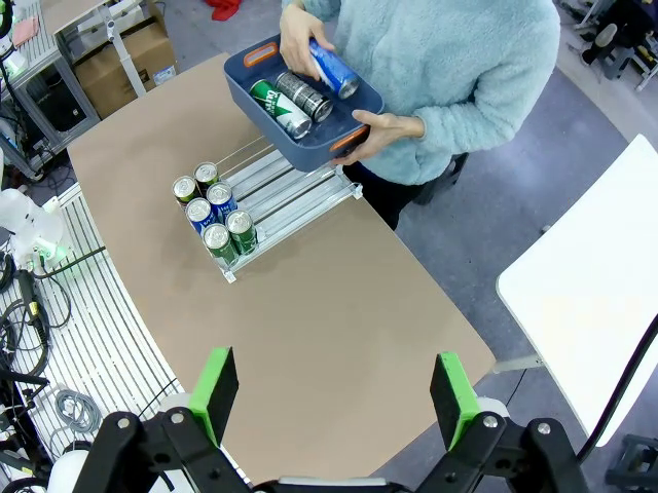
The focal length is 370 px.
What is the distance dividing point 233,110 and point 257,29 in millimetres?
1807

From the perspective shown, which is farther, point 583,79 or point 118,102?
point 583,79

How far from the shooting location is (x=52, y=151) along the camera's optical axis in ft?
5.59

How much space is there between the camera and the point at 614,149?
222.9cm

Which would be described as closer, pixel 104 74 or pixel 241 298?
pixel 241 298

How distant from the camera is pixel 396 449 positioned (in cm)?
70.4

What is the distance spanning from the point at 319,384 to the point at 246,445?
20.5 centimetres

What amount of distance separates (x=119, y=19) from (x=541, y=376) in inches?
129.96

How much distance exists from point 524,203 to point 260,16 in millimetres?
2262

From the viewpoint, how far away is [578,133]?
2.23 m

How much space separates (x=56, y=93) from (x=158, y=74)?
71.2 centimetres

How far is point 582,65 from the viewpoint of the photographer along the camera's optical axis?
2.57 m

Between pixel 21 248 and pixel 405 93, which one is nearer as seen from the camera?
pixel 405 93

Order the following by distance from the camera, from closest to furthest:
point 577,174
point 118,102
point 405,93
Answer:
point 405,93 → point 118,102 → point 577,174

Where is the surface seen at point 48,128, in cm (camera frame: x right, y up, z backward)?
(-159.0, 72.6, -158.7)

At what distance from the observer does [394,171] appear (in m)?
0.87

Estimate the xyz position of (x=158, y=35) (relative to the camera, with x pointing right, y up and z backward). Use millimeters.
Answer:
(-1003, 1314, -1759)

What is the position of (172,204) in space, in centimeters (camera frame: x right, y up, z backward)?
(-38.5, 12.7, -85.6)

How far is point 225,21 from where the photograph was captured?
7.542 feet

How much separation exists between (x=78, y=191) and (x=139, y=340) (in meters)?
0.55

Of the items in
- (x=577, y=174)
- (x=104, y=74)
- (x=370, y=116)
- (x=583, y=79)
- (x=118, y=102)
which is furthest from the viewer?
(x=583, y=79)

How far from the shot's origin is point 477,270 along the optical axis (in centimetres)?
181.9

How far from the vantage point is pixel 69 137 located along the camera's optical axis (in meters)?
1.74
